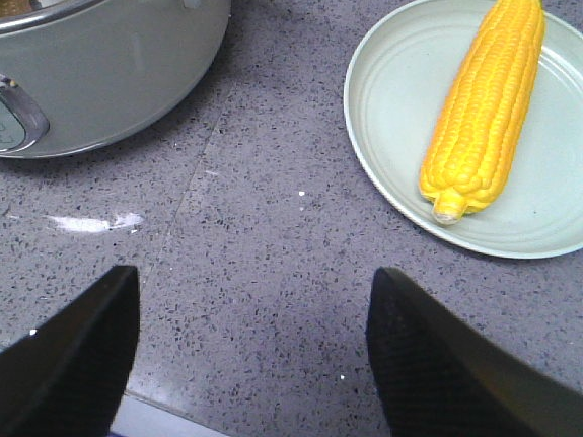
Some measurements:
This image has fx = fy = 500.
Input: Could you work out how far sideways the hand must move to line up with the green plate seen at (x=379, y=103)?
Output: 8.8 cm right.
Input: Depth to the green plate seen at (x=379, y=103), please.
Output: Roughly 35.5 cm.
